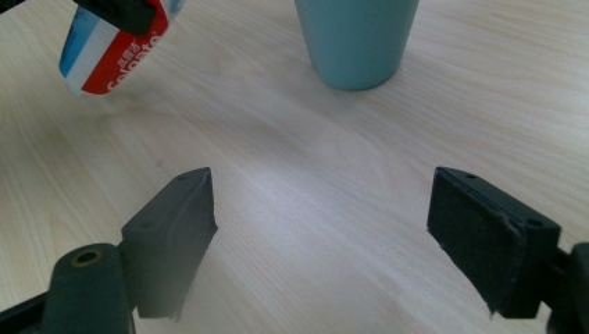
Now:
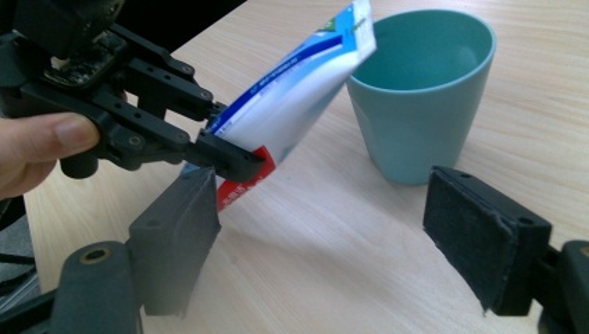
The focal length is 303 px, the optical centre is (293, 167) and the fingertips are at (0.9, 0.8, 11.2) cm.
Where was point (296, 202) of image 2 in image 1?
[231, 107]
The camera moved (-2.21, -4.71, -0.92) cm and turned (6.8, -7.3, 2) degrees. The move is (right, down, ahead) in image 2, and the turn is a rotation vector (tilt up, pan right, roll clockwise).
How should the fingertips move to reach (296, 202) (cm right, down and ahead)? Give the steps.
In image 1: (231, 107)
Lens distortion: small
With the camera's turn undone = (231, 107) rotated by (-6.8, 7.3, -2) degrees = (270, 146)
Shift in y = 146 - 202 = -56 px
Pixels from centre = 146 - 167 = -21 px
Depth = (focal length × move down - pixels from centre × move ahead) / shift = (303 × (-4.71) - (-21) × (-0.92)) / (-56) = (-1427.13 - 19.32) / (-56) = -1446.45 / (-56) = 25.8 cm
Right of the camera = (x - centre x) × depth / focal length = (296 - 293) × 25.8 / 303 = 0.3 cm
Down from the camera = (y - centre y) × depth / focal length = (202 - 167) × 25.8 / 303 = 3.0 cm
From the fingertips = (right, down, depth) - fingertips = (0.3, 3.0, 25.8) - (0.9, 0.8, 11.2) = (-0.6, 2.2, 14.6) cm
Between the fingers? no
